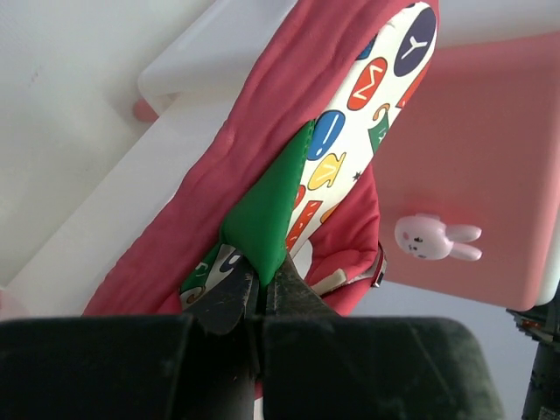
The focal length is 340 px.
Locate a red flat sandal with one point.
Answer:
(263,115)

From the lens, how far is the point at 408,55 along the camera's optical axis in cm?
12.8

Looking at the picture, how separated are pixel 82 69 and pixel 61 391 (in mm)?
471

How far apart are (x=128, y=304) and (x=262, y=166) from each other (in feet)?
0.24

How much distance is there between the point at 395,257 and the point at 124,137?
1.252ft

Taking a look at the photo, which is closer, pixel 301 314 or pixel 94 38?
pixel 301 314

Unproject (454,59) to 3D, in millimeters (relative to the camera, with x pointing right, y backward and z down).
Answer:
(99, -195, -90)

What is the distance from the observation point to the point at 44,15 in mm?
365

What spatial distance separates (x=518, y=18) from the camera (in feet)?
0.57

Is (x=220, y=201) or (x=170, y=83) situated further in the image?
(x=170, y=83)

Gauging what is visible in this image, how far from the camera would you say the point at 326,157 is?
0.13 meters

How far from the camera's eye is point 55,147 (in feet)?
1.28

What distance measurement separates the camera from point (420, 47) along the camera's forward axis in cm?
12.9

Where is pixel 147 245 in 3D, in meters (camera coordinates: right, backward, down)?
(-0.051, -0.128, 0.011)

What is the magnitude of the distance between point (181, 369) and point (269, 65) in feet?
0.34

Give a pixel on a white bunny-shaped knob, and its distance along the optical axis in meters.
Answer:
(433,239), 0.290 meters

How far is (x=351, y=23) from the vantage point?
4.37 inches

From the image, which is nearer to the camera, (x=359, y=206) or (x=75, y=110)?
(x=359, y=206)

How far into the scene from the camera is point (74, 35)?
390 millimetres
